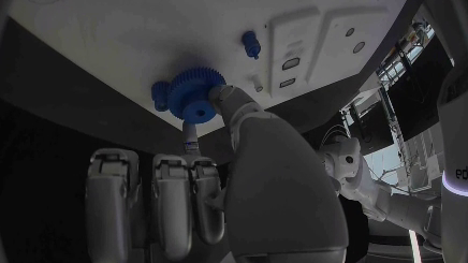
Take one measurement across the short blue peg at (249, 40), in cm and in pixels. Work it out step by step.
Actual size ≈ 2.3 cm
Opposite edges: (245, 31), (257, 58)
Apparent size = √((257 - 245)² + (58 - 31)²) = 30 px
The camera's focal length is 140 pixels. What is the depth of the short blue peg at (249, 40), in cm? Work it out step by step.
Distance from the camera = focal length × actual size / apparent size = 140 × 2.3 / 30 = 10.7 cm
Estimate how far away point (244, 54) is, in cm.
13.9
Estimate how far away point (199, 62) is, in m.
0.133
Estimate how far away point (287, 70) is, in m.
0.165
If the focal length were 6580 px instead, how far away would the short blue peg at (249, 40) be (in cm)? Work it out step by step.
Distance from the camera = focal length × actual size / apparent size = 6580 × 2.3 / 30 = 504.5 cm
